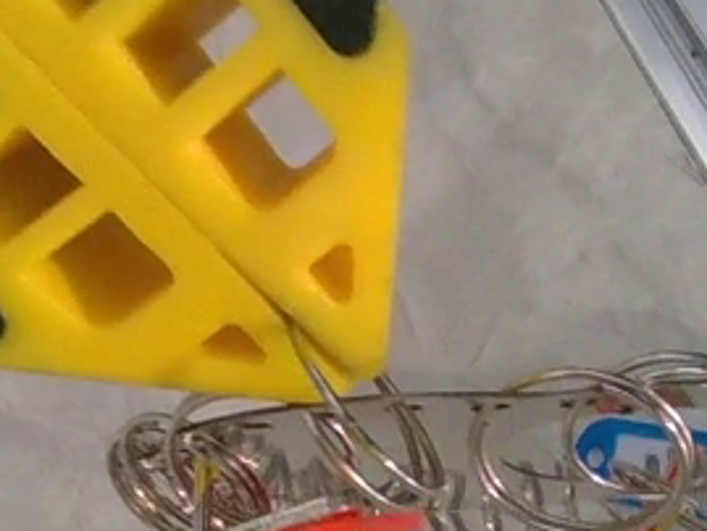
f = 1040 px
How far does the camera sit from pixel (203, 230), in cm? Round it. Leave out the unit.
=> 9
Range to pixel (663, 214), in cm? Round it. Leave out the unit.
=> 31
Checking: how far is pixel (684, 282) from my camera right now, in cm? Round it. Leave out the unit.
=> 31
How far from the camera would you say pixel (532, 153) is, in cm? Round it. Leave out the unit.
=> 33
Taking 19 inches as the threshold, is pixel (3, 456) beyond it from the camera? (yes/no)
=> no
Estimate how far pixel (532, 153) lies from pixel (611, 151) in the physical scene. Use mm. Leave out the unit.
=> 23
